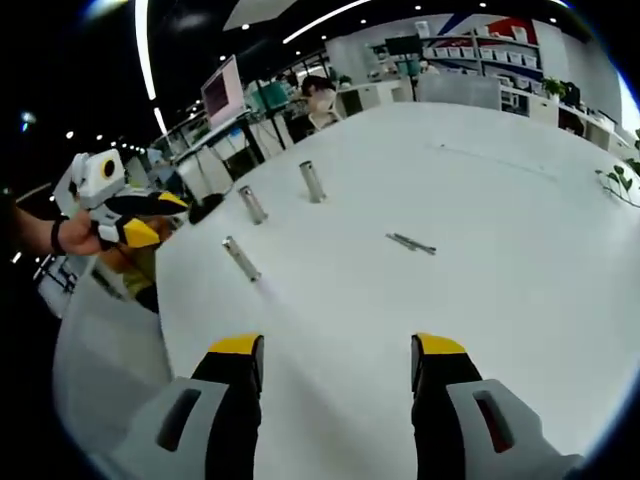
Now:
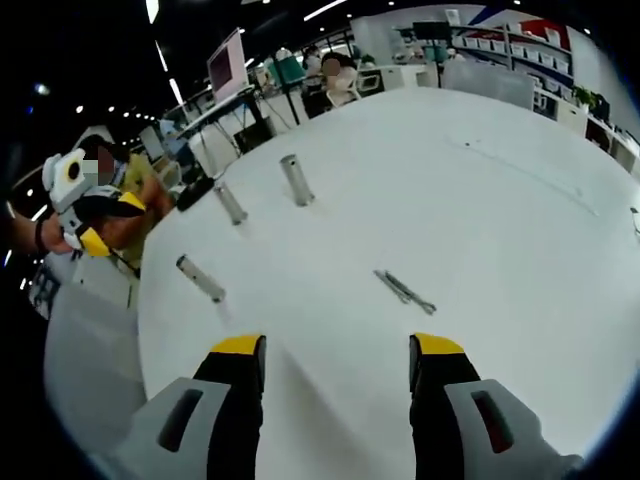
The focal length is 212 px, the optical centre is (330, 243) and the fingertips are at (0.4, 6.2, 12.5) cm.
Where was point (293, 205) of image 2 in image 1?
[309, 203]
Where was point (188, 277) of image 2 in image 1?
[232, 255]
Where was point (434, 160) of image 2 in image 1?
[420, 160]
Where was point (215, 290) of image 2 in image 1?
[252, 270]
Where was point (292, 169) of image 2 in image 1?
[309, 172]
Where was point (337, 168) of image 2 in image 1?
[340, 173]
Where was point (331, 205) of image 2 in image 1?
[342, 199]
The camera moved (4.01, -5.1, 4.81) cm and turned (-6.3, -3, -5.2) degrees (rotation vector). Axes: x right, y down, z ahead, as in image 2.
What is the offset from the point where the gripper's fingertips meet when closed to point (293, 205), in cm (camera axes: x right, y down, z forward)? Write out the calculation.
Match in image 1: (309, 203)
Lens distortion: small
Without the rotation = (309, 203) rotated by (6.3, 3, 5.2) degrees = (325, 177)
Parallax in x = 325 - 293 = 32 px
Pixels from centre = 325 - 330 = -5 px
Depth = (focal length * move right - pixels from centre * move ahead) / parallax = (212 * 4.01 - (-5) * 4.81) / 32 = (850.12 - (-24.05)) / 32 = 874.17 / 32 = 27.3 cm
Right of the camera: about -4.9 cm
Down from the camera: about -5.1 cm
From the fingertips = (right, down, depth) - fingertips = (-4.9, -5.1, 27.3) - (0.4, 6.2, 12.5) = (-5.3, -11.3, 14.8) cm
Is that point where the fingertips would close? no
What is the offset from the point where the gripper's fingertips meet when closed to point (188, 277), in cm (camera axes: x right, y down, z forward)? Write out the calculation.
Match in image 1: (232, 255)
Lens distortion: too large to triangulate
Depth by eye: about 16.5 cm
Right of the camera: about -13.4 cm
Down from the camera: about 3.2 cm
From the fingertips = (right, down, depth) - fingertips = (-13.4, 3.2, 16.5) - (0.4, 6.2, 12.5) = (-13.8, -3.0, 4.0) cm
Is that point where the fingertips would close? no
